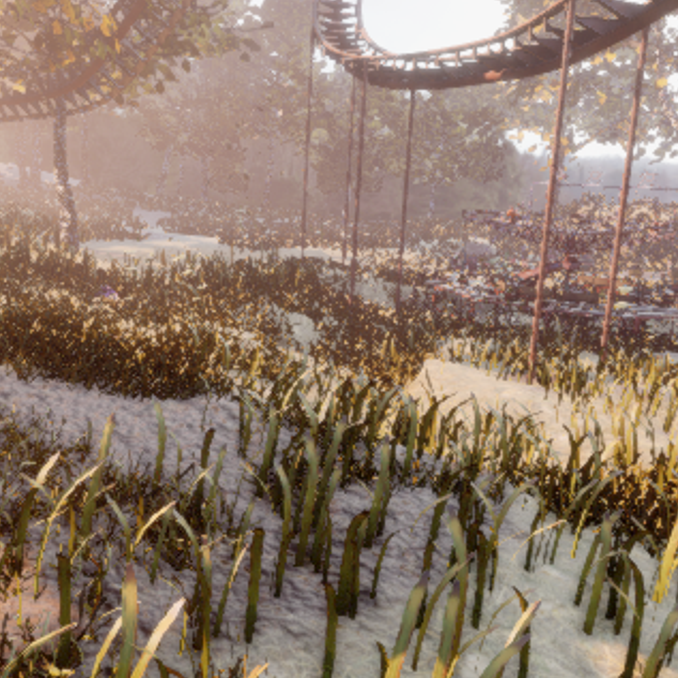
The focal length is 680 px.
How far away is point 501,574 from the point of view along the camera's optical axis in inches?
253

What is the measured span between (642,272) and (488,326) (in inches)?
1093

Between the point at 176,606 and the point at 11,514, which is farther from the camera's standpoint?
the point at 11,514

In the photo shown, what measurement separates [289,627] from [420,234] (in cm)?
5605

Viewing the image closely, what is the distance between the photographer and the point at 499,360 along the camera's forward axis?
68.4ft

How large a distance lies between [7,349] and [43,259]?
1406 cm

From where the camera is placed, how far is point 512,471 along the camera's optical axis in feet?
32.8

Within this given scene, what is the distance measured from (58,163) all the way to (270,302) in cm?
1511

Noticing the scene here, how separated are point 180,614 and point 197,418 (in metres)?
4.86

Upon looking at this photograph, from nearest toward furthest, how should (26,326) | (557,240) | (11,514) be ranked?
1. (11,514)
2. (26,326)
3. (557,240)

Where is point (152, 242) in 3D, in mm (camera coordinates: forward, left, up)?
(42579, 11848, 6153)

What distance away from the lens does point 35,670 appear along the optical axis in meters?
3.89

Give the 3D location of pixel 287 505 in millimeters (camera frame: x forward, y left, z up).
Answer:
(5641, 434, -1352)

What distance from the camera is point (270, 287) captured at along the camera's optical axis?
24.5 m

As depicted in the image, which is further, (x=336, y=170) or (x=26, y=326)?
(x=336, y=170)

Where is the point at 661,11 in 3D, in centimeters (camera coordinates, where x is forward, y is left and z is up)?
(1480, -694, 709)

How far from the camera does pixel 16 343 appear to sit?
11.4 m

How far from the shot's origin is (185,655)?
4.43 meters

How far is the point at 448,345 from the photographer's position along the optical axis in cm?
2346

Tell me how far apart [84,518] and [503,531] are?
4346 mm

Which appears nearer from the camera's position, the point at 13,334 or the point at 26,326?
the point at 13,334

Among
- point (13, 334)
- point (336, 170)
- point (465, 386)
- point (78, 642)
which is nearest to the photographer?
point (78, 642)

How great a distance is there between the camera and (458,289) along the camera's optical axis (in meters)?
29.8
